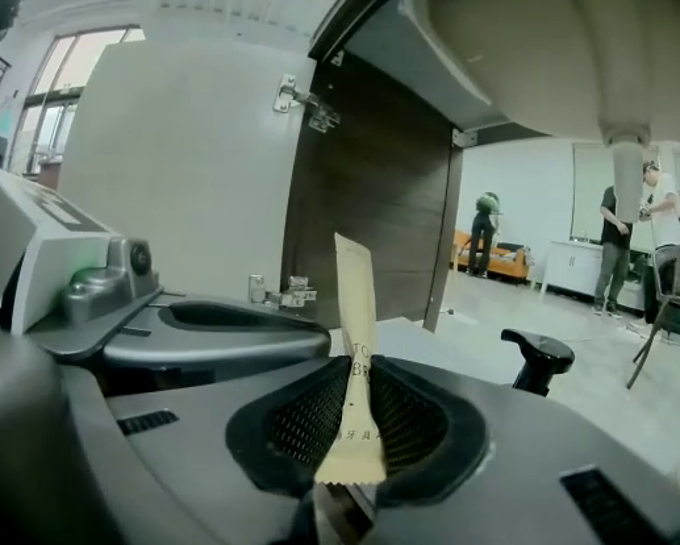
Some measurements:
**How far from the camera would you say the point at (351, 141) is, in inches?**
11.6

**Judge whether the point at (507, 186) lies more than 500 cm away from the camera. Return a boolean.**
False

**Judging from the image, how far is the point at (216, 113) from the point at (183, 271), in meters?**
0.202

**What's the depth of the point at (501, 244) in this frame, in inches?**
111.3

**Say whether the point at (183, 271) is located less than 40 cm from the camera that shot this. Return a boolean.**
True

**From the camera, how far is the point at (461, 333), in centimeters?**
79.1

